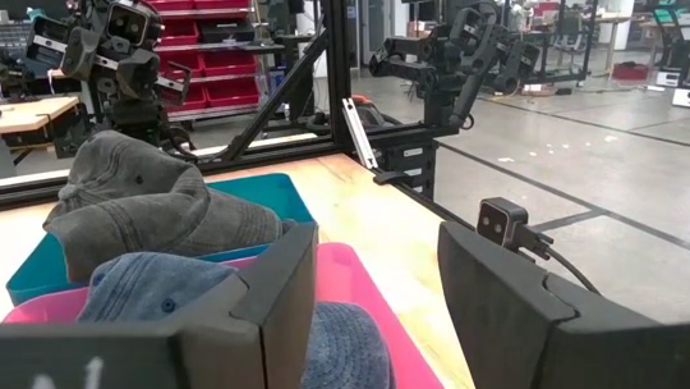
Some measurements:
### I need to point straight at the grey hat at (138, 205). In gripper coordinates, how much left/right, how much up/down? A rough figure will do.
Left by 18 centimeters / down by 9 centimeters.

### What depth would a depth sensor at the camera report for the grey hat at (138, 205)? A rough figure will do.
34 centimeters.

